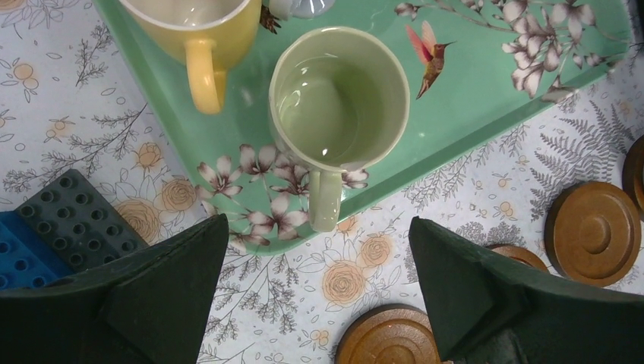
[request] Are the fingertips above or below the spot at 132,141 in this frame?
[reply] Below
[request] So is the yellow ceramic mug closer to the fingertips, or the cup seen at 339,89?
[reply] The yellow ceramic mug
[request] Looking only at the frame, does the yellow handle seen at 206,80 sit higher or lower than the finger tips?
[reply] Higher
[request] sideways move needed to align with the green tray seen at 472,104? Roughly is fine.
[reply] 6 inches right
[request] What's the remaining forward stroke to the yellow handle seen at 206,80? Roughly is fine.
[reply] Around 3 inches
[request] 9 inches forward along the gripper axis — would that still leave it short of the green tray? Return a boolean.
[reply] False
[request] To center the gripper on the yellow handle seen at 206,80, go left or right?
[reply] Left
